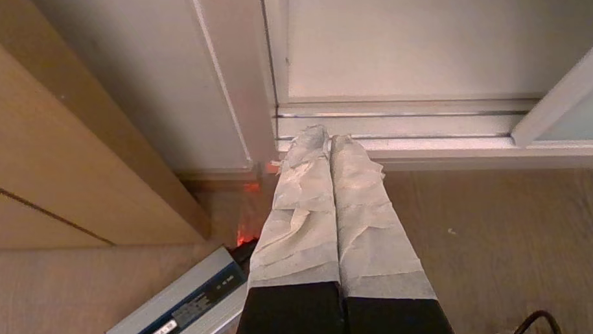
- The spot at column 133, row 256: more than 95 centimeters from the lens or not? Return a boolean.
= false
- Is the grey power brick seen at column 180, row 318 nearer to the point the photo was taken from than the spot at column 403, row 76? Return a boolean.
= true
